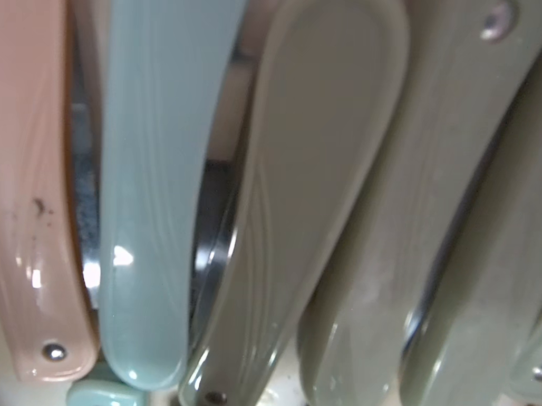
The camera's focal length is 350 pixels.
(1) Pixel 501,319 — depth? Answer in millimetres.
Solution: 88
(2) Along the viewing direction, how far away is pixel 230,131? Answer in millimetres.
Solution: 72
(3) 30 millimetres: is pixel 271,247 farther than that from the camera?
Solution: yes
